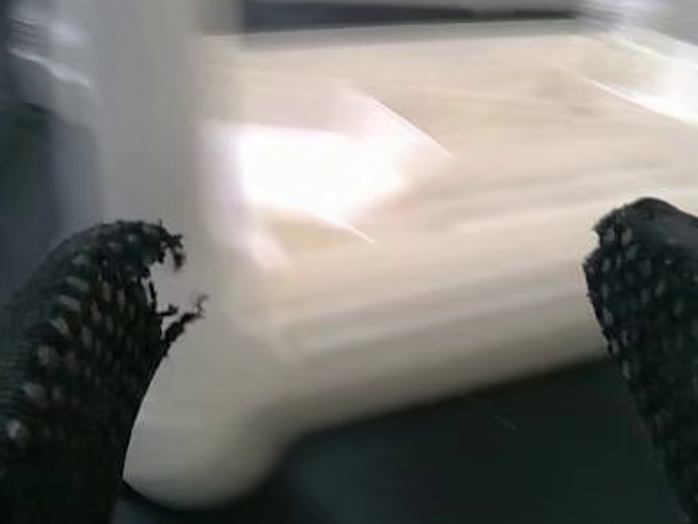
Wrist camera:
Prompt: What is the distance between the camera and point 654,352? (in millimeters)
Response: 86 millimeters.

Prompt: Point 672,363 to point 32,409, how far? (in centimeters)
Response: 6.8 centimeters.

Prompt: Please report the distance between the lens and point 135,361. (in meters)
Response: 0.084 meters.

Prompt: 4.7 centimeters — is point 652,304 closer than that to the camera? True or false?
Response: False.

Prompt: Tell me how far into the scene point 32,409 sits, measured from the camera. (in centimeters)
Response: 6.3 centimeters.

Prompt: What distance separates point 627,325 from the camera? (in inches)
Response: 3.6 inches.

